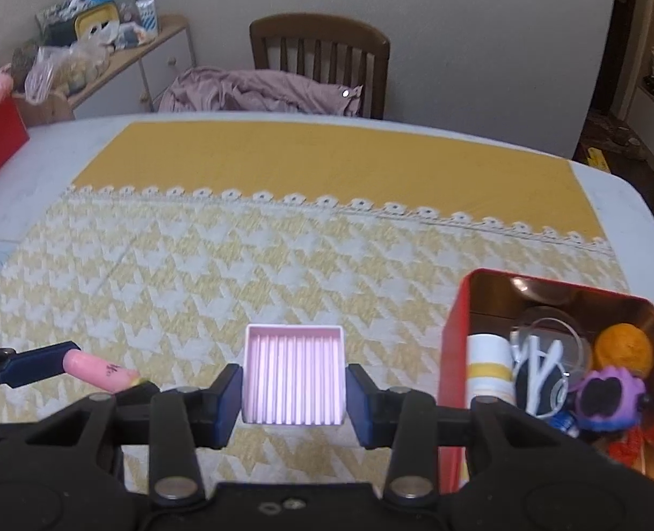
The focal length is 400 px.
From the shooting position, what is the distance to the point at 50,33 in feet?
2.318

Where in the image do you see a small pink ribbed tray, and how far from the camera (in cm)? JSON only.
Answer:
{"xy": [294, 375], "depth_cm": 14.6}

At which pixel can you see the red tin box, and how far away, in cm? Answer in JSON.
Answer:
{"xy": [457, 321], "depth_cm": 25.7}

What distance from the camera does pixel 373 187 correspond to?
1.416 feet

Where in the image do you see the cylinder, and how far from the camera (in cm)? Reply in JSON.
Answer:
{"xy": [100, 369], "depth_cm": 18.2}

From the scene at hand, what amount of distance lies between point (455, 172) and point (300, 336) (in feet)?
1.205

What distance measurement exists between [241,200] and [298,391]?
31.2cm

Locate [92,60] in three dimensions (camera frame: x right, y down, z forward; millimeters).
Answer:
(-506, -463, 687)

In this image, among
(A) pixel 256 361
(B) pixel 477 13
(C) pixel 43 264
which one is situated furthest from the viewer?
(B) pixel 477 13

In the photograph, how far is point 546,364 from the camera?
0.230m

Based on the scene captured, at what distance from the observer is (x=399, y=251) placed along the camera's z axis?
368 mm

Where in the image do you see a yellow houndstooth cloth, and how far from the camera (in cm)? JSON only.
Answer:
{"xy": [250, 267], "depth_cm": 35.7}

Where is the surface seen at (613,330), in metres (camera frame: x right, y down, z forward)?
(0.222, 0.047, 0.247)

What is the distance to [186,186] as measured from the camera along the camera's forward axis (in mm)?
443

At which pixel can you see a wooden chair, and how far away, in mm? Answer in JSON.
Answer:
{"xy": [320, 53], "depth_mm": 1027}

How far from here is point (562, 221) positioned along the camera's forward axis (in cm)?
40.2

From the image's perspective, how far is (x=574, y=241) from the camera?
0.381m

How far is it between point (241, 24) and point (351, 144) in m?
0.829

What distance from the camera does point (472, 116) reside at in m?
1.152

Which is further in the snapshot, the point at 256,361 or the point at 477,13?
the point at 477,13

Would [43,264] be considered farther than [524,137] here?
No

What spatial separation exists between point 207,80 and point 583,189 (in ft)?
2.847
